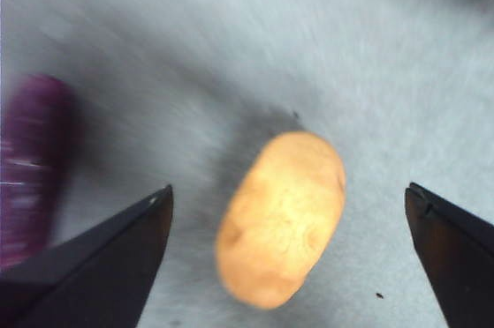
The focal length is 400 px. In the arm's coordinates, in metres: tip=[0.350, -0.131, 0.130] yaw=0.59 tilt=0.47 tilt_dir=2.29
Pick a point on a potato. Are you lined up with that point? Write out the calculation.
Potato: pixel (281, 217)
Spot straight below the gripper: (299, 186)
Gap right in the image ≈ -0.009 m
Gap up in the image ≈ -0.015 m
Image right, in the arm's axes = (cos(yaw), sin(yaw)) = (cos(0.59), sin(0.59)) = (0.831, 0.556)
Image up, in the arm's axes = (-sin(yaw), cos(yaw)) = (-0.556, 0.831)
Move = gap right × image right + gap up × image up = -0.009 × (0.831, 0.556) + (-0.015) × (-0.556, 0.831) = (0.001, -0.017) m
Target = tip + move = (0.350, -0.131) + (0.001, -0.017) = (0.351, -0.148) m
Length of the move = √(0.001² + (-0.017)²) = 0.017 m
Lined up (within 0.02 m)? 0.017 < 0.02, so yes
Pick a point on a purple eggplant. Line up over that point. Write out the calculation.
Purple eggplant: pixel (31, 160)
Spot straight below the gripper: (299, 186)
Gap right in the image ≈ -0.151 m
Gap up in the image ≈ 0.014 m
Image right, in the arm's axes = (cos(yaw), sin(yaw)) = (cos(0.59), sin(0.59)) = (0.831, 0.556)
Image up, in the arm's axes = (-sin(yaw), cos(yaw)) = (-0.556, 0.831)
Move = gap right × image right + gap up × image up = -0.151 × (0.831, 0.556) + 0.014 × (-0.556, 0.831) = (-0.133, -0.072) m
Target = tip + move = (0.350, -0.131) + (-0.133, -0.072) = (0.217, -0.203) m
Length of the move = √((-0.133)² + (-0.072)²) = 0.151 m
Already lined up (within 0.02 m)? 0.151 ≥ 0.02, so no
